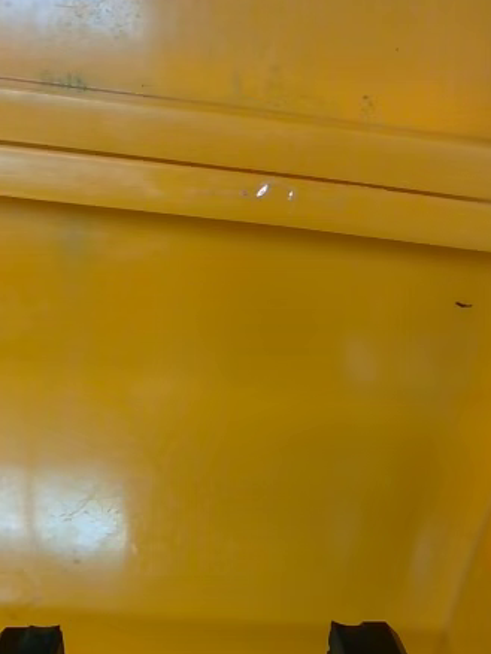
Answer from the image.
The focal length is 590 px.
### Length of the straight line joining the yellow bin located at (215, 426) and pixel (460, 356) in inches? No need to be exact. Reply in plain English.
About 5 inches apart.

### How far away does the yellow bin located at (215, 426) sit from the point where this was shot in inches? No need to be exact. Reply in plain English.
That's 11 inches.

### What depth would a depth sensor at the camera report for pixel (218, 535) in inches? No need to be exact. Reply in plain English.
It's about 12 inches away.

